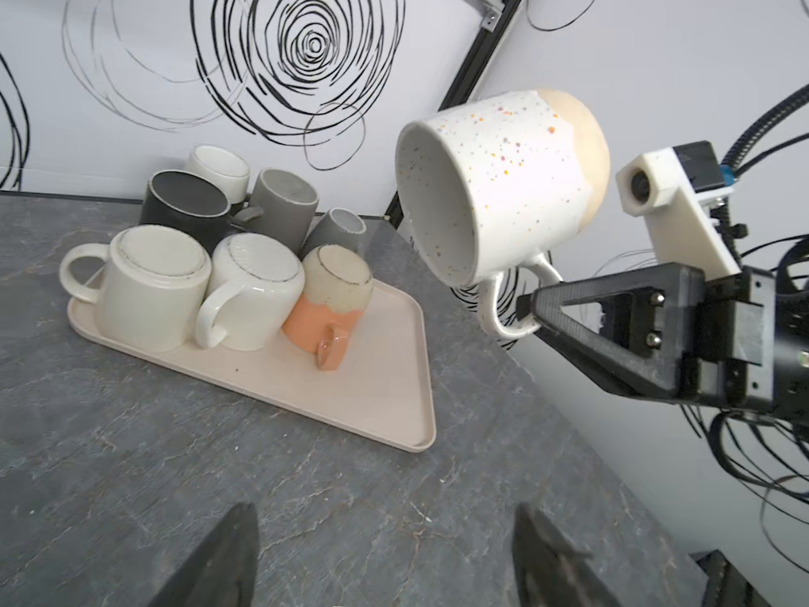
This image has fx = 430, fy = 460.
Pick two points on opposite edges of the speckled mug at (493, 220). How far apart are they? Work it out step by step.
Actual span ≈ 10.8 cm
Opposite edges: (416, 246), (607, 182)
Span in pixels = √((607 − 416)² + (246 − 182)²) = 201 px
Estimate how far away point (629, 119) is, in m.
0.634
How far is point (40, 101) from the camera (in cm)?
47.0
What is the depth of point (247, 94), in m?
0.601
